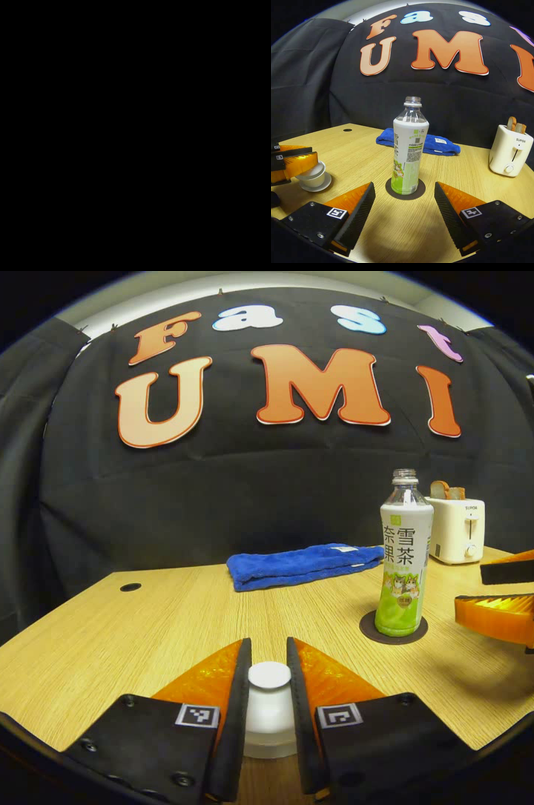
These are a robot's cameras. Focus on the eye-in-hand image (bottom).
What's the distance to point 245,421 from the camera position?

56.9cm

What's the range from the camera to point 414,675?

17.4cm

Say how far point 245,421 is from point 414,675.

69.0cm

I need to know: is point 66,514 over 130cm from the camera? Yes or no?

no

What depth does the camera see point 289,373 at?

51.7cm

